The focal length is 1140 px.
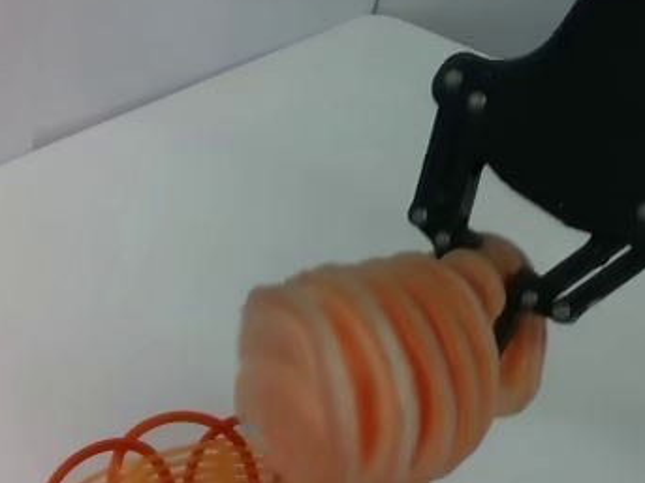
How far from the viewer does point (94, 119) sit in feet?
2.060

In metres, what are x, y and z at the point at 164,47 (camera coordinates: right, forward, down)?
(-0.088, 0.652, -0.108)

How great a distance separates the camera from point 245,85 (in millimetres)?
721

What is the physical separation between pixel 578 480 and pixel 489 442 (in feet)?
0.128

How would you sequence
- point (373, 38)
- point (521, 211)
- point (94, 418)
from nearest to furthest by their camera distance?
1. point (94, 418)
2. point (521, 211)
3. point (373, 38)

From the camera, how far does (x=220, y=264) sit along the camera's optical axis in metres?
0.544

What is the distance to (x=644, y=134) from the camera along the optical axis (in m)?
0.289

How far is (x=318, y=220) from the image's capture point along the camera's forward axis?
1.962ft

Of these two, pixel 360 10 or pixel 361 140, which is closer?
pixel 361 140

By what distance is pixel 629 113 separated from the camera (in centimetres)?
29.0

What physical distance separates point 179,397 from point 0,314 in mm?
83

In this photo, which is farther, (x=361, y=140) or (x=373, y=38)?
(x=373, y=38)

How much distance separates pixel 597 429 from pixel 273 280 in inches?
6.46

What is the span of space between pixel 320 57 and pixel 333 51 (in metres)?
0.019

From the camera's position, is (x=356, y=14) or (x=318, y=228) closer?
(x=318, y=228)

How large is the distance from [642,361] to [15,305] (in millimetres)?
290

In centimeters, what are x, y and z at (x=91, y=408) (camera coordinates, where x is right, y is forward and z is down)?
(-8.7, 44.0, 6.4)

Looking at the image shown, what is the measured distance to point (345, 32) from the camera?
2.744 ft

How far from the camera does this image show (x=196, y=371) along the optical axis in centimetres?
47.2

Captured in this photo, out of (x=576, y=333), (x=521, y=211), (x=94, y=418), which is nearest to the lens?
(x=94, y=418)

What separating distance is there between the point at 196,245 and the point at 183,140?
0.354 ft

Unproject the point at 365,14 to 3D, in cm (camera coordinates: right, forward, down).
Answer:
(3.3, 87.7, -17.3)

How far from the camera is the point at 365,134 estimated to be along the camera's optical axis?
0.701 metres
